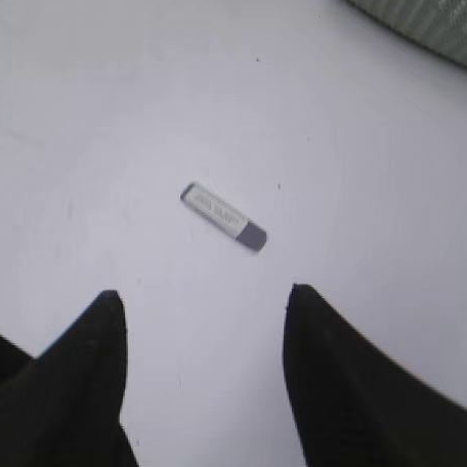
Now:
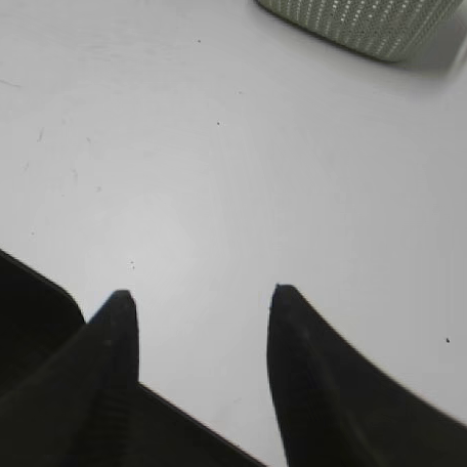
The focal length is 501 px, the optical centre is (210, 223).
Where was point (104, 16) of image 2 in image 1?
[138, 22]
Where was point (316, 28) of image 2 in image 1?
[416, 32]
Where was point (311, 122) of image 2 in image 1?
[397, 177]
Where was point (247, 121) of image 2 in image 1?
[315, 179]
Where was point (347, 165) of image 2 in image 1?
[438, 241]
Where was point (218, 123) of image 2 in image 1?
[280, 184]
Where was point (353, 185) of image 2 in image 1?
[443, 271]
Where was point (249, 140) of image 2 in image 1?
[317, 208]
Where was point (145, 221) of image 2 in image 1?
[195, 324]
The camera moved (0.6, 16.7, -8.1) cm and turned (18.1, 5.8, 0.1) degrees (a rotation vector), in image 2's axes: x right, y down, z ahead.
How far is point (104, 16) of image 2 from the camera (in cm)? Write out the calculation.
Same point in image 1: (138, 22)
Lens distortion: small
Without the rotation = (138, 22) rotated by (-18.1, -5.8, -0.1) degrees = (92, 188)
Shift in y = 188 - 16 = 172 px
Pixels from centre = 188 - 223 = -35 px
Depth = (focal length * move down - pixels from centre * move ahead) / shift = (501 * 16.7 - (-35) * (-8.1)) / 172 = (8366.7 - 283.5) / 172 = 8083.2 / 172 = 47.0 cm
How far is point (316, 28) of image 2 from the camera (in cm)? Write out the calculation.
Same point in image 1: (416, 32)
Lens distortion: small
Without the rotation = (416, 32) rotated by (-18.1, -5.8, -0.1) degrees = (348, 202)
Shift in y = 202 - 28 = 174 px
Pixels from centre = 202 - 223 = -21 px
Depth = (focal length * move down - pixels from centre * move ahead) / shift = (501 * 16.7 - (-21) * (-8.1)) / 174 = (8366.7 - 170.1) / 174 = 8196.6 / 174 = 47.1 cm
